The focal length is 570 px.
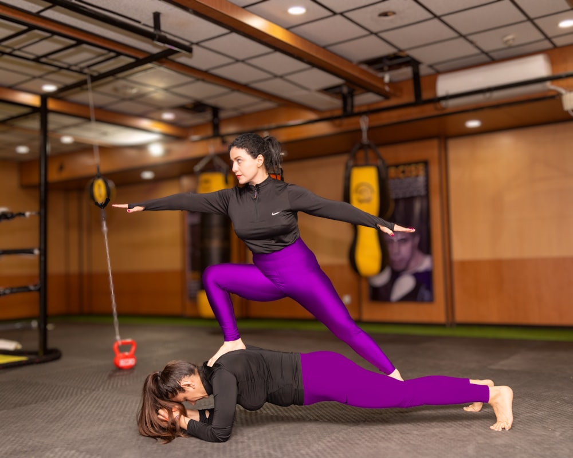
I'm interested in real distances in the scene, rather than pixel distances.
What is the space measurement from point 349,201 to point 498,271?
7.63 feet

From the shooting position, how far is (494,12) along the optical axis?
4719 millimetres

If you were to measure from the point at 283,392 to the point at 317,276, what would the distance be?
0.63 m

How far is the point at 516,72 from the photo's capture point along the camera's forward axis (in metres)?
5.47

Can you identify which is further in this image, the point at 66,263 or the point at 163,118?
the point at 66,263

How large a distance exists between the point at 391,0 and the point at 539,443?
11.1 ft

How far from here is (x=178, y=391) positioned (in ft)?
8.09

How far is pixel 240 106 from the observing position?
7.35 m

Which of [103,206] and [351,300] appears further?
[351,300]

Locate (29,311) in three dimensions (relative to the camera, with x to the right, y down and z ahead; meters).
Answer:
(-4.68, 1.50, 10.35)

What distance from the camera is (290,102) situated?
6.86 m

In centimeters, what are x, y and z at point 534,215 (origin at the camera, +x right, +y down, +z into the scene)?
(295, -16, 675)

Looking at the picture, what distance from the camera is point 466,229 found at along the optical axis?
7.20 m

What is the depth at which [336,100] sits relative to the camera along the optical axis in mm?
6742

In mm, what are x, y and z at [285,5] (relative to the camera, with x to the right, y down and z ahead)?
(-7, -1758, 4469)

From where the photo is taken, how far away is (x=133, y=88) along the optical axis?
6441 mm

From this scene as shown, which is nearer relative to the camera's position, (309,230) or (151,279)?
(309,230)

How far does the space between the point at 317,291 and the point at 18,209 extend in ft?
29.8

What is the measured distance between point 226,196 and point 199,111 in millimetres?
4711

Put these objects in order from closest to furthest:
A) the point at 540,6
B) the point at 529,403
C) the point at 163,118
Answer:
the point at 529,403
the point at 540,6
the point at 163,118

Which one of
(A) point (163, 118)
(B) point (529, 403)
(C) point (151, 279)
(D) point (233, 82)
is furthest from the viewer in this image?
(C) point (151, 279)

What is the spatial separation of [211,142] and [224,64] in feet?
7.68

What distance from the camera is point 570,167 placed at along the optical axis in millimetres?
6508
